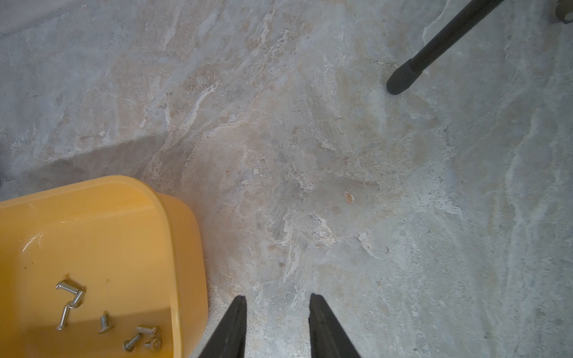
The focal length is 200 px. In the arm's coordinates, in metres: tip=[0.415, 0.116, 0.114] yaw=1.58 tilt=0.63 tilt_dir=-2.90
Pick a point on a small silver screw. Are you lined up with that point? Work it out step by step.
Small silver screw: pixel (152, 331)
Going straight down, the gripper lands at: (296, 262)
Error right in the picture ≈ -0.146 m
Error up in the picture ≈ -0.066 m
Picture right, in the arm's axes = (cos(yaw), sin(yaw)) = (cos(1.58), sin(1.58)) = (-0.009, 1.000)
Picture up, in the arm's axes = (-sin(yaw), cos(yaw)) = (-1.000, -0.009)
Move = error right × picture right + error up × picture up = -0.146 × (-0.009, 1.000) + (-0.066) × (-1.000, -0.009) = (0.067, -0.145) m
New position = tip + move = (0.415, 0.116) + (0.067, -0.145) = (0.482, -0.029) m
Length of the move = √(0.067² + (-0.145)²) = 0.160 m
Lined up (within 0.02 m)? 0.160 ≥ 0.02, so no
